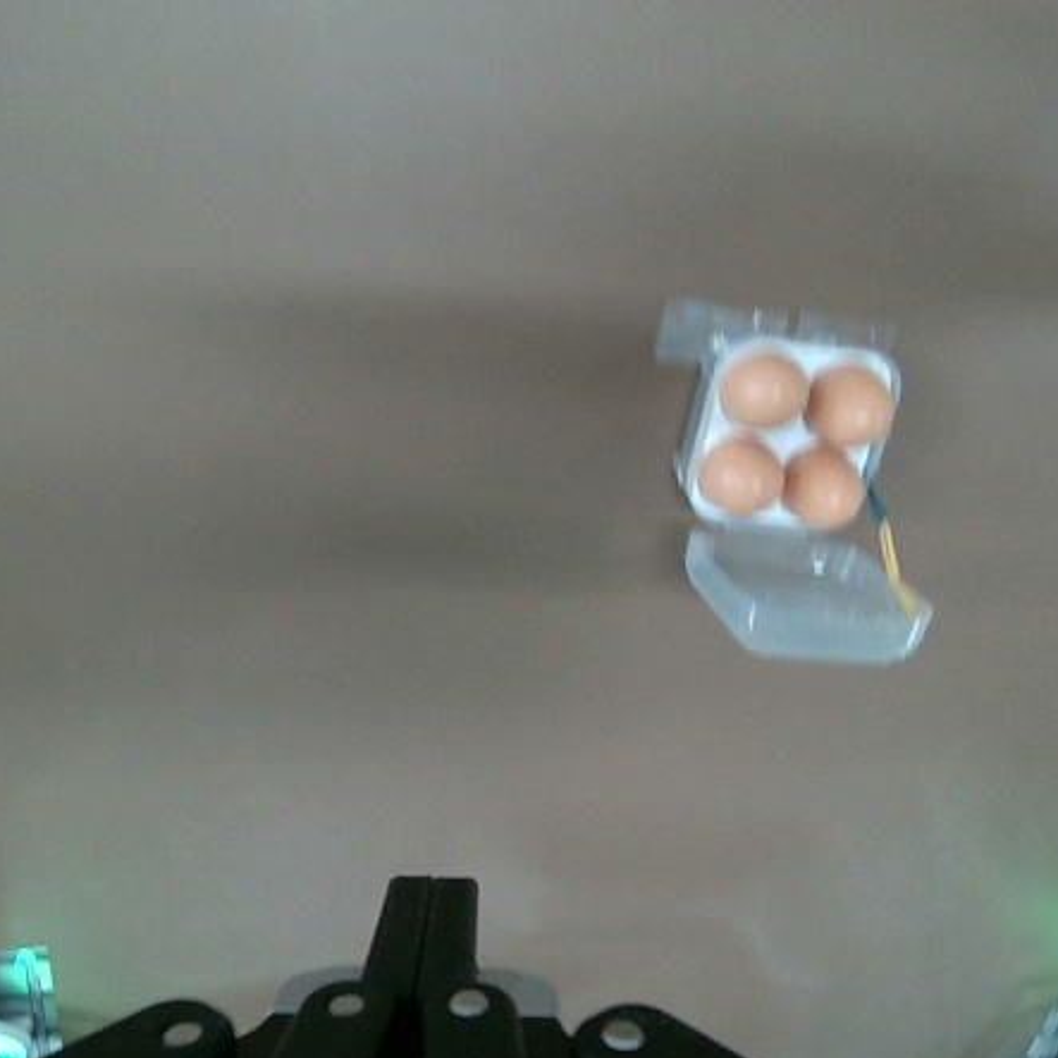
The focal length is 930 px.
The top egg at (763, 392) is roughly 43 mm across.
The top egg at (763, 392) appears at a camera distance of 459 mm.
